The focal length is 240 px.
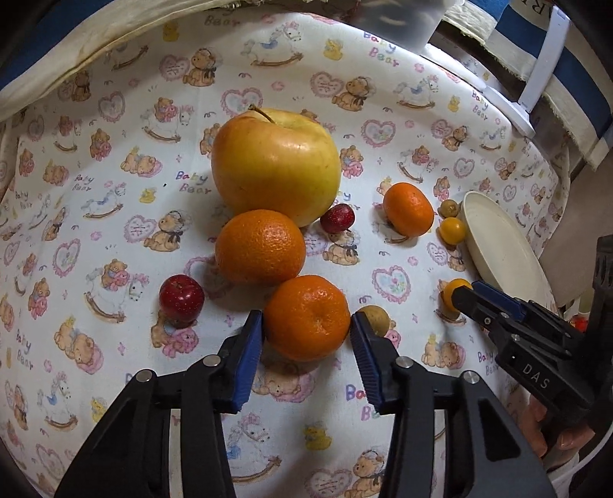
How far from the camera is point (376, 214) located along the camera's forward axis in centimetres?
21.3

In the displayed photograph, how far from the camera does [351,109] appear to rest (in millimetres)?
183

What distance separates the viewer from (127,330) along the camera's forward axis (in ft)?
0.355

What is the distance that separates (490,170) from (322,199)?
278mm

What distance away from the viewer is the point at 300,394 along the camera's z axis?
4.66 inches

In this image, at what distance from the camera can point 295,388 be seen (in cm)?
12.0

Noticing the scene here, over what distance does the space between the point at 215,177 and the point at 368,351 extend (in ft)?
0.413

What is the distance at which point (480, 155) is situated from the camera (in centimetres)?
21.9

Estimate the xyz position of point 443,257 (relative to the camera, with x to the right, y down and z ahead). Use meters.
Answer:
(0.139, 0.001, 0.208)

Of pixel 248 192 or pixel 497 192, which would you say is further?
pixel 497 192

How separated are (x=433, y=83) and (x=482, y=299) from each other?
0.193m

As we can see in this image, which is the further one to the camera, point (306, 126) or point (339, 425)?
point (306, 126)

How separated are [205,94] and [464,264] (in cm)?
30.3

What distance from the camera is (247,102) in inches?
6.68

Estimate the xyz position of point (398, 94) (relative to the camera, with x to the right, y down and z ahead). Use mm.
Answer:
(85, -147, 165)

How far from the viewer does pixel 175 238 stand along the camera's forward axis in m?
0.150

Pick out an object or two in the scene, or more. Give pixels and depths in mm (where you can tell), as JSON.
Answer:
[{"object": "small brown fruit", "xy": [376, 318]}, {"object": "mandarin", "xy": [306, 318], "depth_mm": 104}, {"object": "big yellow apple", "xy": [276, 164], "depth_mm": 119}]

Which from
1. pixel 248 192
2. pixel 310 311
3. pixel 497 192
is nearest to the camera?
pixel 310 311
